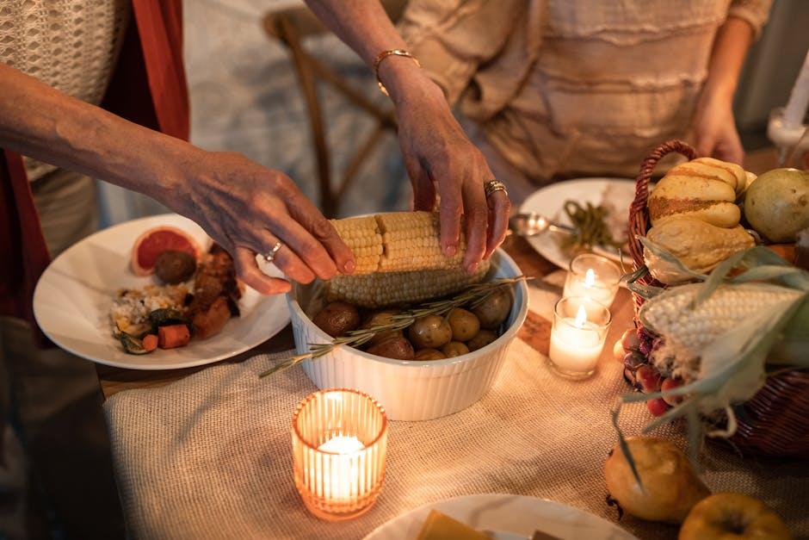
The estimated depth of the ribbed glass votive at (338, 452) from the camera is 0.76 meters.
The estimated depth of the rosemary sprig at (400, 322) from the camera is 0.88 meters.
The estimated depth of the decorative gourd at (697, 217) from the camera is 0.85 meters.
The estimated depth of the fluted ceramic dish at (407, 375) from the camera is 0.84 meters.
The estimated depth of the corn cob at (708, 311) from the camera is 0.74 meters.
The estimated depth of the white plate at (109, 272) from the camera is 1.05 meters.
